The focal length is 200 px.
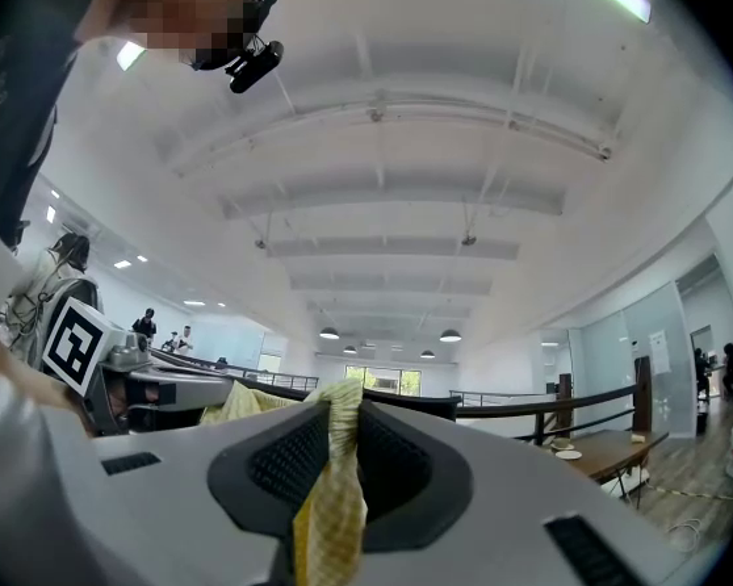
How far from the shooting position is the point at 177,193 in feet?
7.70

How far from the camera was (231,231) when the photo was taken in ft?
11.77

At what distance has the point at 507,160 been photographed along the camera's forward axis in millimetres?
2122

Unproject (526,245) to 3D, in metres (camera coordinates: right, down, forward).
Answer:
(3.354, -1.029, 3.561)

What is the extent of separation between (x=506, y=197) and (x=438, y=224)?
122.3 cm

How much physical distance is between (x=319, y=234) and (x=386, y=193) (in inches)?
64.52

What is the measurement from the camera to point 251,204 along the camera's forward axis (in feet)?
10.16

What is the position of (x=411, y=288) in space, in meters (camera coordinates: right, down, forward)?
(1.240, -0.131, 5.375)

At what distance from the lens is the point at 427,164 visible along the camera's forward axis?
7.997ft

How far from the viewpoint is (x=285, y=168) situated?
2514 mm

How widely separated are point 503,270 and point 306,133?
4975mm

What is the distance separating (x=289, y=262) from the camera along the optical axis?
15.713ft

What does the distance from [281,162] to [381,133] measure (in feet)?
4.69

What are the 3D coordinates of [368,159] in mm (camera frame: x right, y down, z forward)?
(53, -1810, 2428)

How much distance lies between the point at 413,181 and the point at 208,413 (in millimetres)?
3237

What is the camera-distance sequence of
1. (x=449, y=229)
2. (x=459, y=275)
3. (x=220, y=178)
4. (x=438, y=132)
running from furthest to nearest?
1. (x=459, y=275)
2. (x=449, y=229)
3. (x=220, y=178)
4. (x=438, y=132)

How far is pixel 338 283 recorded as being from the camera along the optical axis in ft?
18.18

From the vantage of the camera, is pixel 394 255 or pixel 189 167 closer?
pixel 189 167

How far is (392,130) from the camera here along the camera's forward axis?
6.681 ft

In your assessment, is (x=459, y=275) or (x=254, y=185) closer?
(x=254, y=185)

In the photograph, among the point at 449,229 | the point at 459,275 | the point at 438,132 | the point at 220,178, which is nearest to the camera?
the point at 438,132

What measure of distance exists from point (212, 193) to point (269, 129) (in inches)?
72.76
